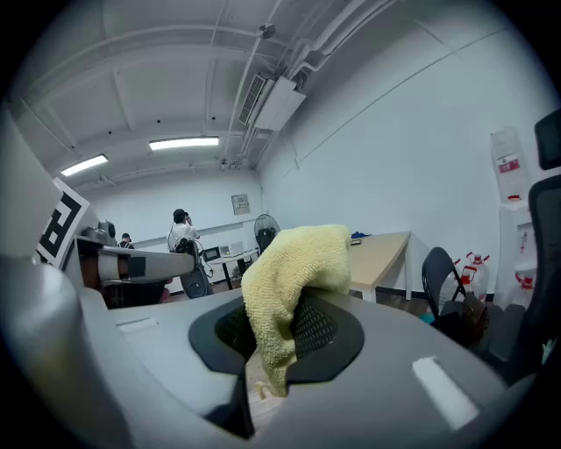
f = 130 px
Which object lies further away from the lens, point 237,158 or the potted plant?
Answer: I can't spot any potted plant.
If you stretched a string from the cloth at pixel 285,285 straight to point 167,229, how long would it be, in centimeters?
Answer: Straight line: 373 centimetres.
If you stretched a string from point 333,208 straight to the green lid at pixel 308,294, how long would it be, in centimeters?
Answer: The camera can't see the green lid from here.
